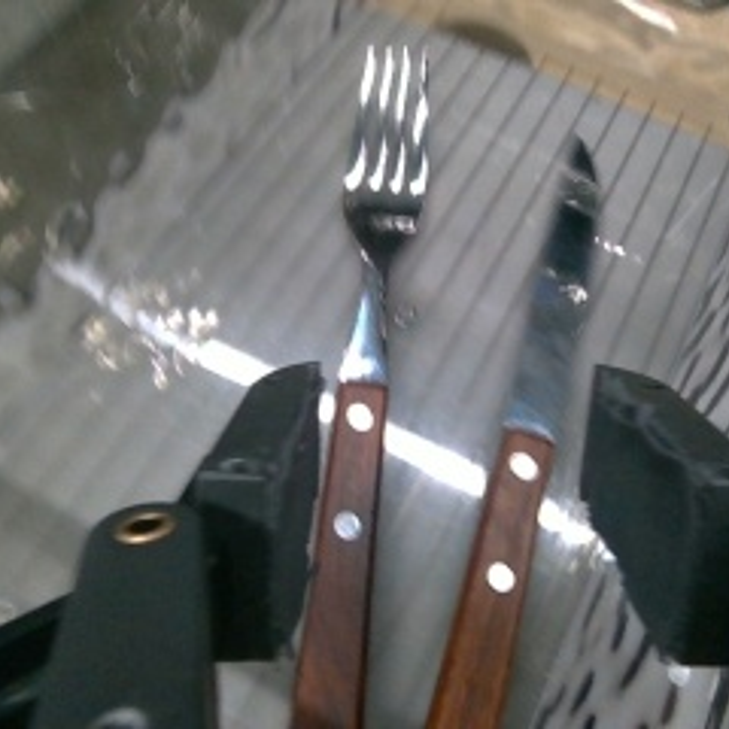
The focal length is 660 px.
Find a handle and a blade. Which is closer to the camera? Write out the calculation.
Handle: at (457, 694), depth ≈ 13.3 cm
Blade: at (560, 290), depth ≈ 19.4 cm
Depths: 13.3 < 19.4
Answer: handle
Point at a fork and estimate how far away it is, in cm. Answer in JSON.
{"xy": [387, 177], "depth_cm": 20.4}
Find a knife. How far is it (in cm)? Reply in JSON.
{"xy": [530, 438], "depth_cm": 16.9}
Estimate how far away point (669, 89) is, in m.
0.219
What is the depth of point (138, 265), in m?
0.187
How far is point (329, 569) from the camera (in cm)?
14.2
